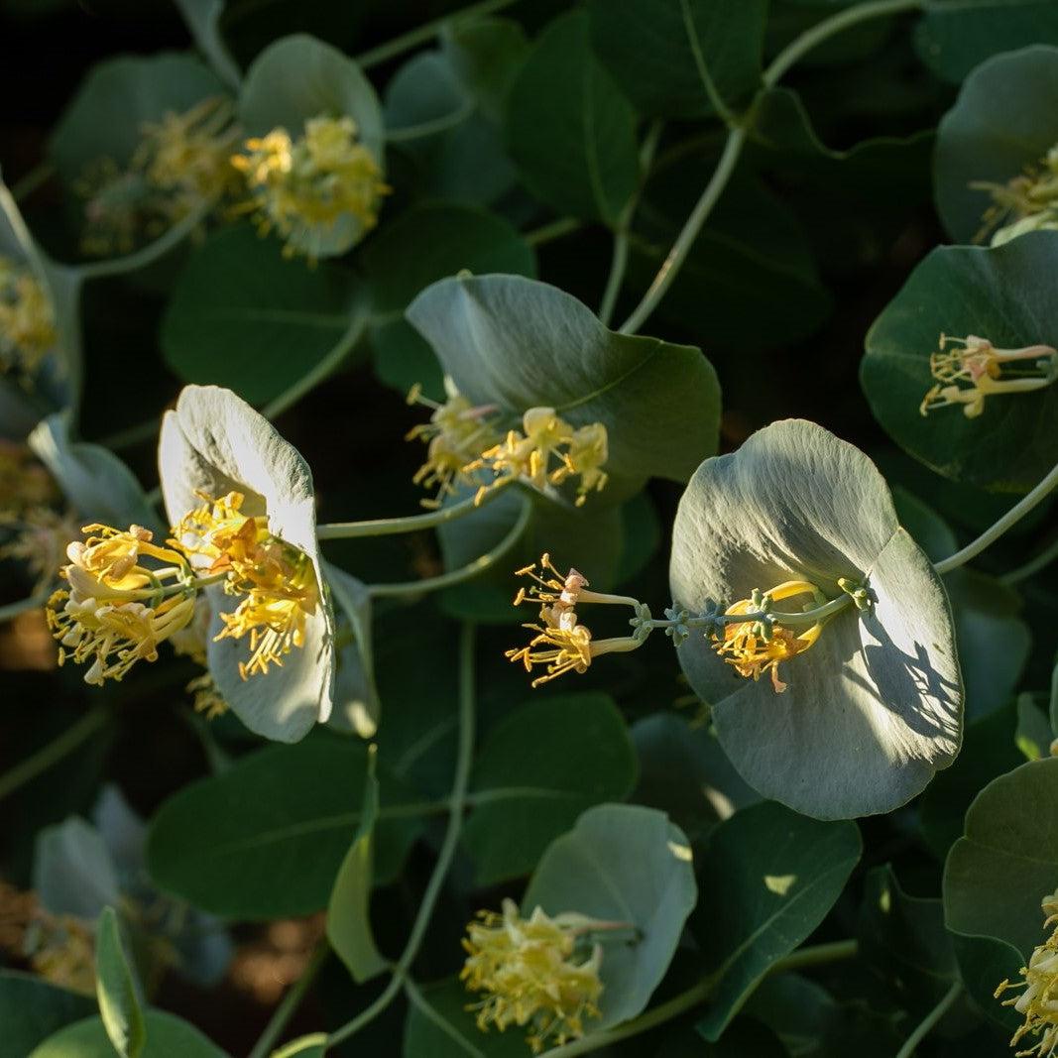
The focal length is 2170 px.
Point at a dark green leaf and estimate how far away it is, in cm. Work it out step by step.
Position in the image: (764, 897)
Edge pixels: (698, 1028), (806, 819)
Apparent size = sqrt((806 - 698)^2 + (1028 - 819)^2) = 235 px
Real size ≈ 4.2 cm
Depth = focal length * real size / apparent size = 2170 * 4.2 / 235 = 38.8 cm
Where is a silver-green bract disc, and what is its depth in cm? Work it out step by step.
Position in the image: (854, 661)
Edge pixels: (756, 432), (882, 810)
Apparent size = sqrt((882 - 756)^2 + (810 - 432)^2) = 398 px
Real size ≈ 6.4 cm
Depth = focal length * real size / apparent size = 2170 * 6.4 / 398 = 34.9 cm
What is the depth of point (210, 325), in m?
0.502
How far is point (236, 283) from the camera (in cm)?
50.1
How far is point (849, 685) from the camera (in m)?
0.353
